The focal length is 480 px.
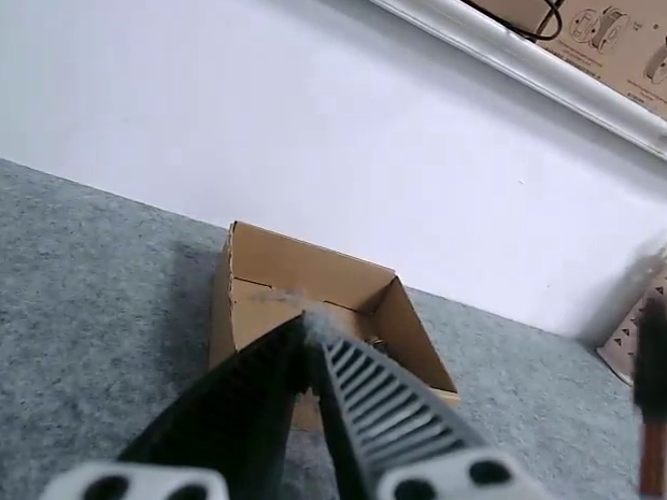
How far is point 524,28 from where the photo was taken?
47.9cm

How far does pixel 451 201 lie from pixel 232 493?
0.482 m

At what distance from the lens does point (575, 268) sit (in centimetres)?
60.6

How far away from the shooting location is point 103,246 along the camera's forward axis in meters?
0.363

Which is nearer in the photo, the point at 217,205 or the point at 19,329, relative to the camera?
the point at 19,329

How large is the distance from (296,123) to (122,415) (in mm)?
296

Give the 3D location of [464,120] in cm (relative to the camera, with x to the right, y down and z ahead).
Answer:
(13.2, -13.1, 49.2)

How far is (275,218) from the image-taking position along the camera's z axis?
1.599 feet

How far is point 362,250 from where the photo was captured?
1.730 feet

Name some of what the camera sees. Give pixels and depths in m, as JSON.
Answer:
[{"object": "cardboard box", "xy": [245, 306], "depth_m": 0.371}, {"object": "carton", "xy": [618, 37], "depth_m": 0.569}]

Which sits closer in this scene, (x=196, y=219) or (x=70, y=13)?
(x=70, y=13)

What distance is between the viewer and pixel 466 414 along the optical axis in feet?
1.228

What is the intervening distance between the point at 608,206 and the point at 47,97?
58.9 cm

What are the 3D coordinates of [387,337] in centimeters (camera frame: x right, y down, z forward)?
(4.6, 7.4, 40.9)

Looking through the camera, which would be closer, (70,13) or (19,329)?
(19,329)

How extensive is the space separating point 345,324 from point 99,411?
0.209 metres

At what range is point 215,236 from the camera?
450 millimetres

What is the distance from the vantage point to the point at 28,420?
0.737 ft
